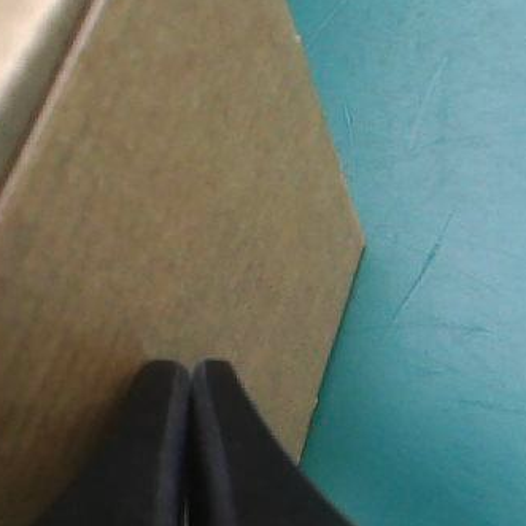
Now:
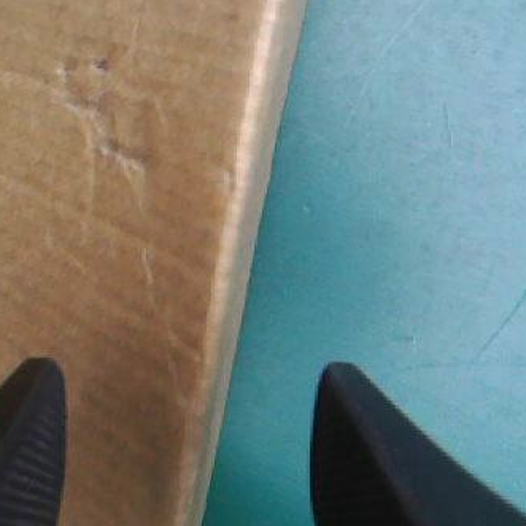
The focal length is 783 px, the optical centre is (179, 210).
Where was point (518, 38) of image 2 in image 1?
[399, 46]
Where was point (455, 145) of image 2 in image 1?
[355, 135]
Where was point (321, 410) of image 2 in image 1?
on the gripper
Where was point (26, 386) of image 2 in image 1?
on the gripper
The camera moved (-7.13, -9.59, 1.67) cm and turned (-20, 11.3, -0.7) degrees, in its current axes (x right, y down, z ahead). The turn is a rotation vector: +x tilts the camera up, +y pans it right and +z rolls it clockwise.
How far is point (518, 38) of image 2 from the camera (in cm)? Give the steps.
In image 1: (399, 46)
Lens distortion: small
Corrected for the turn = (399, 46) rotated by (20, -11.3, 0.7) degrees = (262, -261)
Disparity in y = -261 - 38 = -299 px
Pixels from centre = -261 - 210 = -471 px
Depth = (focal length * move down - pixels from centre * move ahead) / disparity = (783 * (-9.59) - (-471) * 1.67) / (-299) = (-7508.97 - (-786.57)) / (-299) = -6722.4 / (-299) = 22.5 cm
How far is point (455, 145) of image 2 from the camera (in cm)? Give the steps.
In image 1: (355, 135)
Lens distortion: small
Corrected for the turn = (355, 135) rotated by (20, -11.3, 0.7) degrees = (208, -156)
Disparity in y = -156 - 145 = -301 px
Pixels from centre = -156 - 210 = -366 px
Depth = (focal length * move down - pixels from centre * move ahead) / disparity = (783 * (-9.59) - (-366) * 1.67) / (-301) = (-7508.97 - (-611.22)) / (-301) = -6897.75 / (-301) = 22.9 cm
